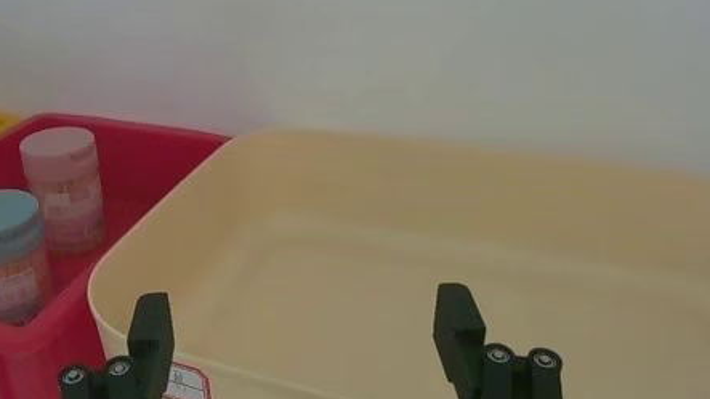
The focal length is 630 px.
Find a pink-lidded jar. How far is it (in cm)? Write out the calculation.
Location: (60, 156)
Edges: (54, 129), (75, 252)
Size in the image = √((75 − 54)² + (252 − 129)²) = 125 px
Real size ≈ 8.7 cm
Depth = focal length × real size ÷ size in the image = 630 × 8.7 ÷ 125 = 43.8 cm
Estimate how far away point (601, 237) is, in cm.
42.2
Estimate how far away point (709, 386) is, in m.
0.335
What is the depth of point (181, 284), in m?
0.388
